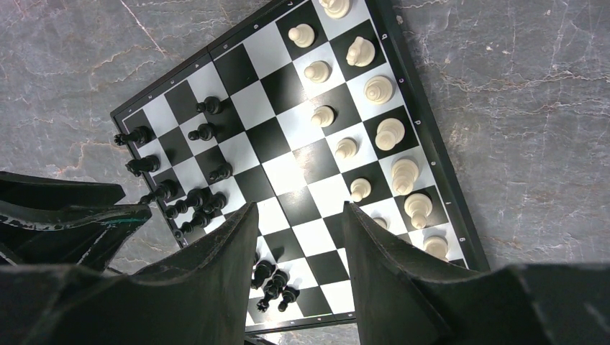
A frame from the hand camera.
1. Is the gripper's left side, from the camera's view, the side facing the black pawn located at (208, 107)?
Yes
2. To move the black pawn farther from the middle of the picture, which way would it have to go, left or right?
Left
